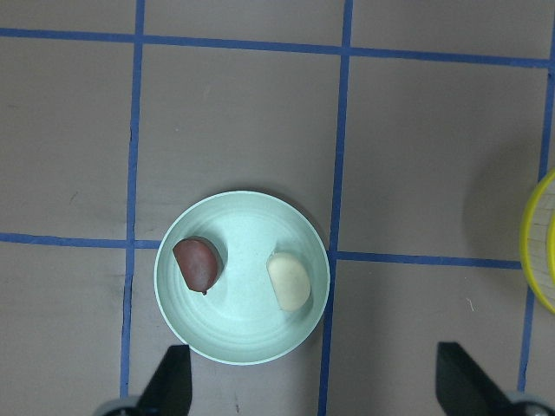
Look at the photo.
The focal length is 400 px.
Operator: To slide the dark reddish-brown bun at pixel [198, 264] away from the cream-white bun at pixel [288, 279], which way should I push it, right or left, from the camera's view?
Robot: left
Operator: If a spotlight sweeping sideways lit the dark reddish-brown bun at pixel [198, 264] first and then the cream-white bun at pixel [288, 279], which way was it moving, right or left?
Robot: right
